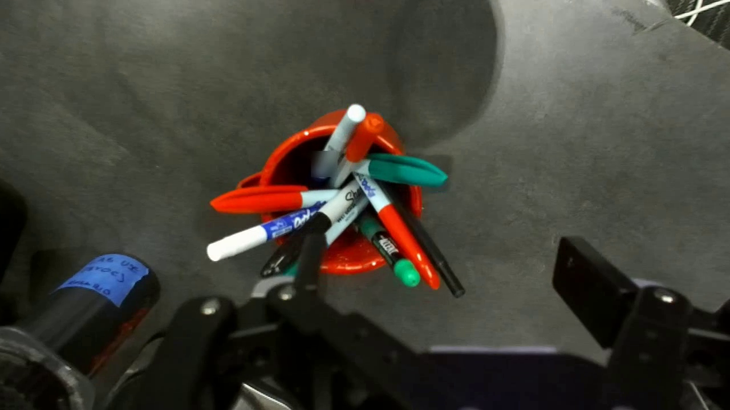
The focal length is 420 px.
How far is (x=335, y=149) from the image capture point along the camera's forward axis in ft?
0.706

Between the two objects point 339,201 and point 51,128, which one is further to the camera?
point 51,128

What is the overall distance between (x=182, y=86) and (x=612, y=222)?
1.073 feet

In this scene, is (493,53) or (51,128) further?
(51,128)

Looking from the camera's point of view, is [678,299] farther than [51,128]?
No

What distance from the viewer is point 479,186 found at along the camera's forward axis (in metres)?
0.306

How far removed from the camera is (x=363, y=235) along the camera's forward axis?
0.886ft

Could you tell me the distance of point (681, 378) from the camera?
79mm

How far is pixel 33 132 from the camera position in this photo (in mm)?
317

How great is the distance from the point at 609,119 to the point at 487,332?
19.2 centimetres

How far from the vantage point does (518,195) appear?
0.307 metres

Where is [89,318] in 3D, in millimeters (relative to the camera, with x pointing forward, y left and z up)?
(291, 192, -78)

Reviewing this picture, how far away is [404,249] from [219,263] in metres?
0.198

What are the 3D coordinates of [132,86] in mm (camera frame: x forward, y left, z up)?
(298, 167, 86)

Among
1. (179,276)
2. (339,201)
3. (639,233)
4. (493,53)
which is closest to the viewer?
(339,201)

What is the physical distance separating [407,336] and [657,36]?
0.926 ft

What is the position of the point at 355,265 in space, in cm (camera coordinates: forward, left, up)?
(24.7, 0.6, -3.5)

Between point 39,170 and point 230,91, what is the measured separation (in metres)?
0.174

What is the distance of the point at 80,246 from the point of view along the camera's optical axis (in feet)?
1.159

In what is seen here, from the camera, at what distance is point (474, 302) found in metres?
0.345

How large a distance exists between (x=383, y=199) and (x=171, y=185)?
7.54 inches

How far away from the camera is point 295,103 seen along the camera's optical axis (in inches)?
11.55

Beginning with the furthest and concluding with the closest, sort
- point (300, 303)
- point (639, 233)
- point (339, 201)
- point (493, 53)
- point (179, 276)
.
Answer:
point (179, 276) > point (639, 233) > point (493, 53) > point (339, 201) > point (300, 303)
